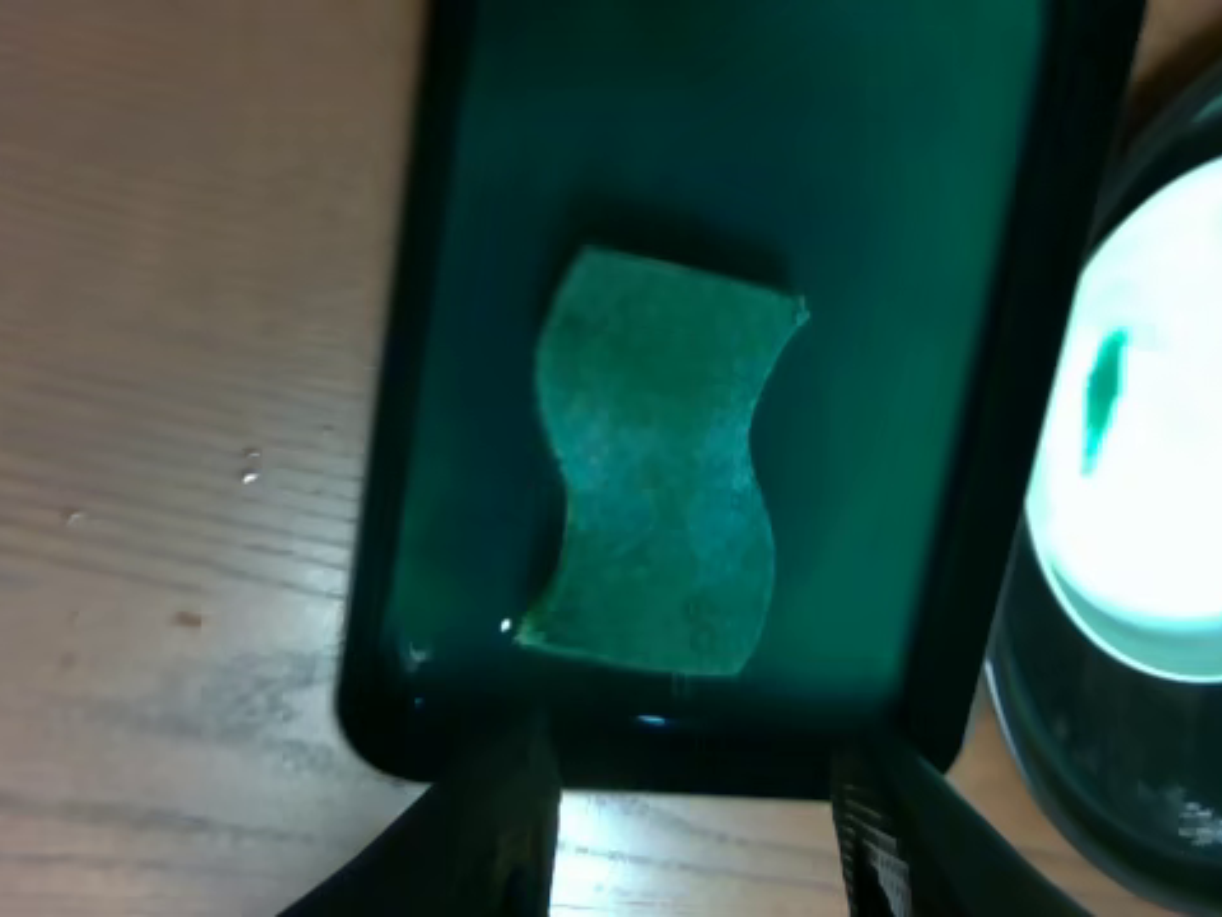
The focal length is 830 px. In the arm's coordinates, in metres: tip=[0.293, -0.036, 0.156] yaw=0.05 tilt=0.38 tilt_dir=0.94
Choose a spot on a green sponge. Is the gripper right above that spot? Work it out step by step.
Green sponge: pixel (665, 332)
Spot straight below the gripper: (567, 497)
Error right in the picture ≈ 0.026 m
Error up in the picture ≈ 0.047 m
Picture right, in the arm's axes = (cos(yaw), sin(yaw)) = (cos(0.05), sin(0.05)) = (0.999, 0.050)
Picture up, in the arm's axes = (-sin(yaw), cos(yaw)) = (-0.050, 0.999)
Move = error right × picture right + error up × picture up = 0.026 × (0.999, 0.050) + 0.047 × (-0.050, 0.999) = (0.024, 0.048) m
Target = tip + move = (0.293, -0.036) + (0.024, 0.048) = (0.317, 0.012) m
Length of the move = √(0.024² + 0.048²) = 0.054 m
Lined up (within 0.02 m)? 0.054 ≥ 0.02, so no
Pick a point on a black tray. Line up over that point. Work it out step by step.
Black tray: pixel (838, 151)
Spot straight below the gripper: (567, 497)
Error right in the picture ≈ 0.086 m
Error up in the picture ≈ 0.102 m
Picture right, in the arm's axes = (cos(yaw), sin(yaw)) = (cos(0.05), sin(0.05)) = (0.999, 0.050)
Picture up, in the arm's axes = (-sin(yaw), cos(yaw)) = (-0.050, 0.999)
Move = error right × picture right + error up × picture up = 0.086 × (0.999, 0.050) + 0.102 × (-0.050, 0.999) = (0.081, 0.106) m
Target = tip + move = (0.293, -0.036) + (0.081, 0.106) = (0.374, 0.070) m
Length of the move = √(0.081² + 0.106²) = 0.133 m
Already lined up (within 0.02 m)? 0.133 ≥ 0.02, so no
